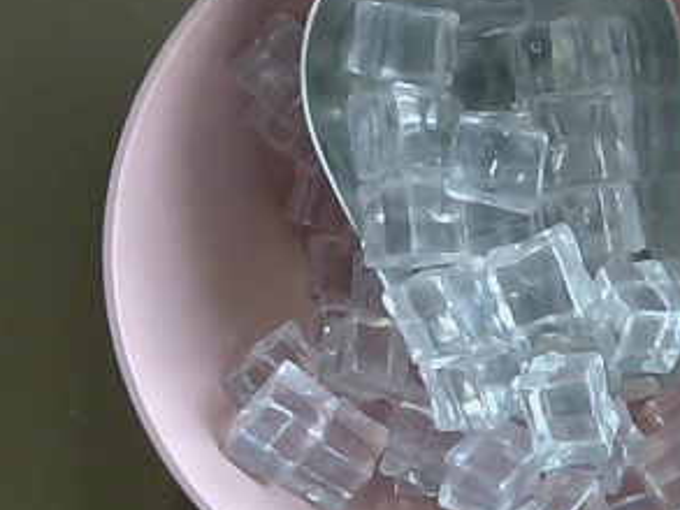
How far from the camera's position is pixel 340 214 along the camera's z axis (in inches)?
13.68

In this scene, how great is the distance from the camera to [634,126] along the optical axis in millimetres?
275

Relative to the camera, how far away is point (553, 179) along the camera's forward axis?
0.278 m

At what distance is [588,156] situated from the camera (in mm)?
278

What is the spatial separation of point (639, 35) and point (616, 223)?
0.049 metres

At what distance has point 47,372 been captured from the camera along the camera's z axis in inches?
15.08

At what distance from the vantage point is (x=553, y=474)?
0.931 ft

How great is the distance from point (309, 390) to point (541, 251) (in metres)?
0.080

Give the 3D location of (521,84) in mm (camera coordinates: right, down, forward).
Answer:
(48, -46, 283)

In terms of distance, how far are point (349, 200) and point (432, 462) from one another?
8.0 cm

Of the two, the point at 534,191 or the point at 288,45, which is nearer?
the point at 534,191

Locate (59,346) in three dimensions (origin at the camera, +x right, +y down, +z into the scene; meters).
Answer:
(-0.095, 0.032, 0.383)

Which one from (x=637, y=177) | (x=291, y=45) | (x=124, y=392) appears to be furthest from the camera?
(x=124, y=392)

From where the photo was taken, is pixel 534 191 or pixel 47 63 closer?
pixel 534 191

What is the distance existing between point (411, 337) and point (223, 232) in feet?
0.247

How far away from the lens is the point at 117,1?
38.7 centimetres

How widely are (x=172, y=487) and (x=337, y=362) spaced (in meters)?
0.094

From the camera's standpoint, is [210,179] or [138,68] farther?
[138,68]

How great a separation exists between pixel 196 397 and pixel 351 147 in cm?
8.2

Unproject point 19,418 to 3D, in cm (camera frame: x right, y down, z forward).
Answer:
(-10.8, 5.6, 38.3)

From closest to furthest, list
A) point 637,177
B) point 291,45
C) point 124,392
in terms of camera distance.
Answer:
point 637,177
point 291,45
point 124,392

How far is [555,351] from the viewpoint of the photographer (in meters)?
0.278

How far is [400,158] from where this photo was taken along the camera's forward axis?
286 millimetres
